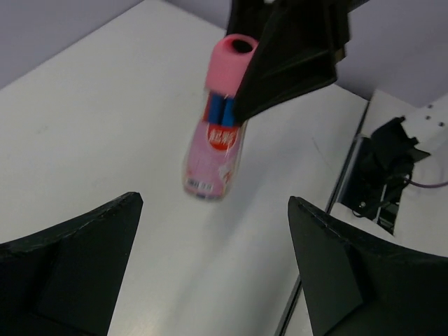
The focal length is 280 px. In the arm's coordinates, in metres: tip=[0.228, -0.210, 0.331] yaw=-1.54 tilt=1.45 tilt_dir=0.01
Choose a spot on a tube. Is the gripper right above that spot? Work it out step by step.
Tube: at (216, 150)
Going straight down, the gripper lands at: (186, 292)
Offset right in the image ≈ 0.006 m
Offset up in the image ≈ 0.066 m
Image right, in the arm's axes = (cos(yaw), sin(yaw)) = (cos(-1.54), sin(-1.54)) = (0.031, -1.000)
Image up, in the arm's axes = (-sin(yaw), cos(yaw)) = (1.000, 0.031)
Move = offset right * image right + offset up * image up = 0.006 * (0.031, -1.000) + 0.066 * (1.000, 0.031) = (0.066, -0.004) m
Goal = tip + move = (0.228, -0.210) + (0.066, -0.004) = (0.294, -0.214) m
Distance to move = sqrt(0.066^2 + (-0.004)^2) = 0.066 m
Lined up (within 0.02 m)? 0.066 >= 0.02, so no
